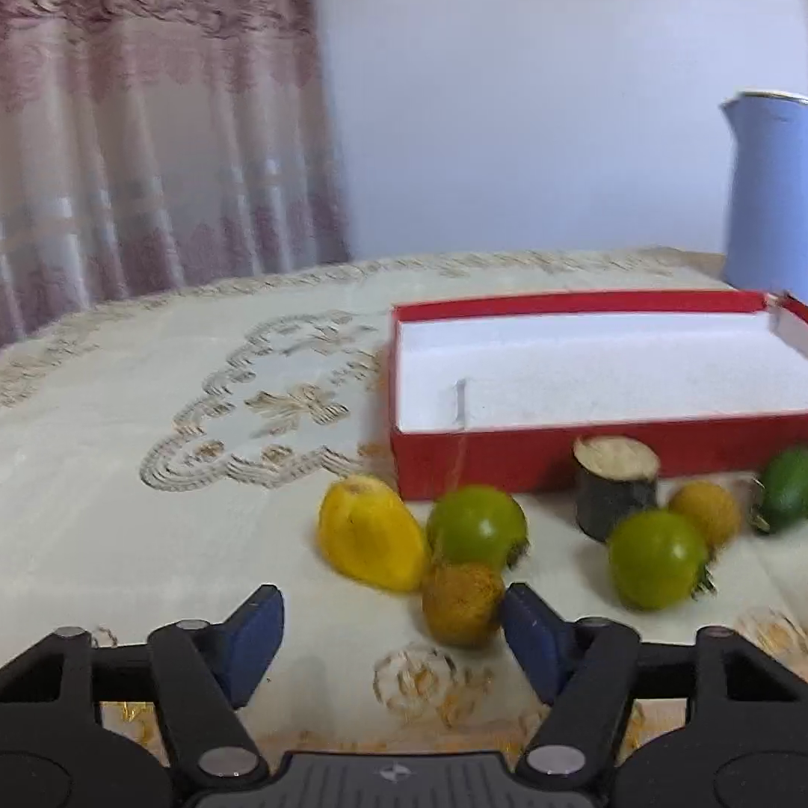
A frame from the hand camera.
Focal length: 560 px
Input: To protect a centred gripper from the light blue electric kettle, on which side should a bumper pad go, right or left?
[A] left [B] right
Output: B
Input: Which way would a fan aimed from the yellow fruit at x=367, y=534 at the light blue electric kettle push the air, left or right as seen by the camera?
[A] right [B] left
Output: A
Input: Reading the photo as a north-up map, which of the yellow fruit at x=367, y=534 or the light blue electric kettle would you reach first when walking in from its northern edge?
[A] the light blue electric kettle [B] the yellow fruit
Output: A
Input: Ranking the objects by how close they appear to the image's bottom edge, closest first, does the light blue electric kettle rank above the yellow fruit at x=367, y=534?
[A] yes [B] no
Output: B
